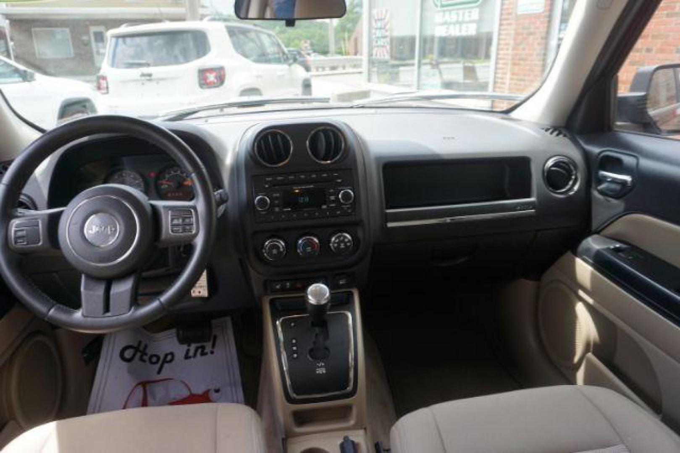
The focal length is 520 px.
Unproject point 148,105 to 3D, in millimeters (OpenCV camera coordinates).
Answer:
(-819, -521, 2234)

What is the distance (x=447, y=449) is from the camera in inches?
48.2

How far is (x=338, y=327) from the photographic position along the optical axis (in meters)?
1.82

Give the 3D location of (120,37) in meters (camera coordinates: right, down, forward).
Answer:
(-1.04, -0.90, 2.47)

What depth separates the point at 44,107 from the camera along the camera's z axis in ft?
6.53

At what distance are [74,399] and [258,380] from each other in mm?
720

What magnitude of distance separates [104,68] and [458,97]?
164cm

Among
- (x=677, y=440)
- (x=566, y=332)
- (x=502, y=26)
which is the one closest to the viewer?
(x=677, y=440)

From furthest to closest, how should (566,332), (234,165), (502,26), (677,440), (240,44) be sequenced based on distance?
(502,26) → (240,44) → (566,332) → (234,165) → (677,440)

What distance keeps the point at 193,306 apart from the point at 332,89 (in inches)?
49.3

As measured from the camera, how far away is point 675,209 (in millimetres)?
1542

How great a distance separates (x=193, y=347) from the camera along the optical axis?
7.31 feet

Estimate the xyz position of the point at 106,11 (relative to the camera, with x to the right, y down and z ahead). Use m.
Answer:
(-0.96, -0.89, 2.16)

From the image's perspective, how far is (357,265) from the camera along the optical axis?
182 centimetres

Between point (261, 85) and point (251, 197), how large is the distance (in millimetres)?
1254

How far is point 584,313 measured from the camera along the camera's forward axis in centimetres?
189

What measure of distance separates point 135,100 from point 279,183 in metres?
1.09

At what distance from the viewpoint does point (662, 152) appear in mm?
1669

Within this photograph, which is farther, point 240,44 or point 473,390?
point 240,44

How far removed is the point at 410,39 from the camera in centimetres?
757

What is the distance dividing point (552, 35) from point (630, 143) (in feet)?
5.34

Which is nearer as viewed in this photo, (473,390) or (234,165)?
(234,165)

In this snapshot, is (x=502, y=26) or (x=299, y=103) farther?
(x=502, y=26)
